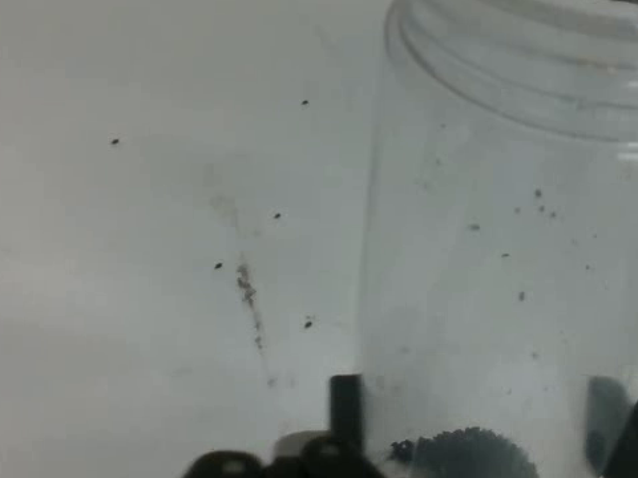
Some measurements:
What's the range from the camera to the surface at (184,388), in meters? 0.266 meters
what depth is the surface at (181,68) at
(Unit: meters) 0.383 meters
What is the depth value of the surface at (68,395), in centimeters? 25.9 centimeters
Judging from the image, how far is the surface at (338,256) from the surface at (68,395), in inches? 4.4 inches
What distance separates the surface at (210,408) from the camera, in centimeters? 26.2 centimeters
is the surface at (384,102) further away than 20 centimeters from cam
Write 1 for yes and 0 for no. 1
